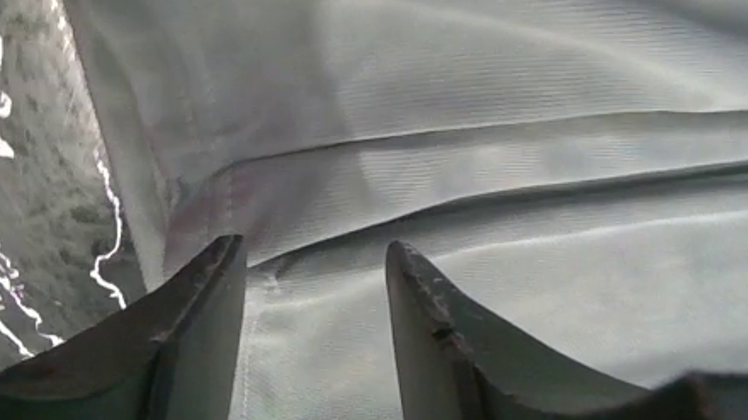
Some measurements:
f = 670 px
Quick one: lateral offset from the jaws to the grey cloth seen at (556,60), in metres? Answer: That's 0.063 metres right.
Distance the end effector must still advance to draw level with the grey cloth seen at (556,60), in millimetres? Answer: It's 53 millimetres.
